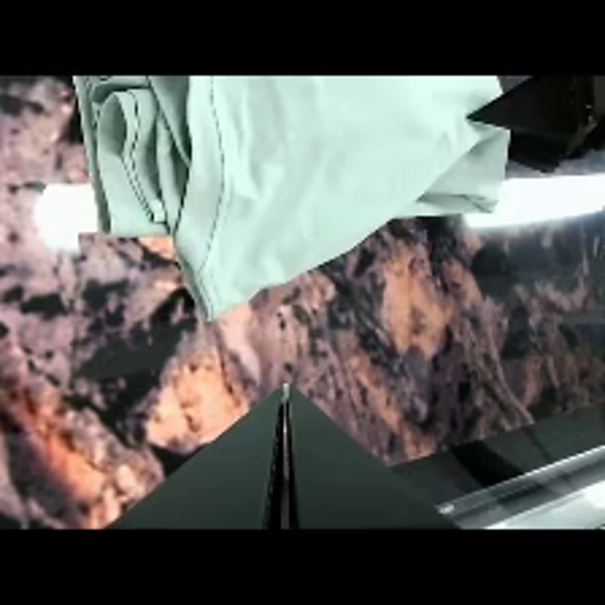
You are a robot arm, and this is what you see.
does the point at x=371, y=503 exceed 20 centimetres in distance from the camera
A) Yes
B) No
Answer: B)
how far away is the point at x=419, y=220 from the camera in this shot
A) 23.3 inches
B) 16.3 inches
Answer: A)
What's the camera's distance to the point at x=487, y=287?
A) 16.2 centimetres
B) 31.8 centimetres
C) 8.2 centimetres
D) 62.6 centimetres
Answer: D)
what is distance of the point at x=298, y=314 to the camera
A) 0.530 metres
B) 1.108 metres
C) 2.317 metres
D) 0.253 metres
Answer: A)
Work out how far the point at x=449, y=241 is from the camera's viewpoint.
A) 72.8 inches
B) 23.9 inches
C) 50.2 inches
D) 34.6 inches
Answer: B)
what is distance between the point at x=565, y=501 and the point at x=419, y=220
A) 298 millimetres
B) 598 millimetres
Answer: A)
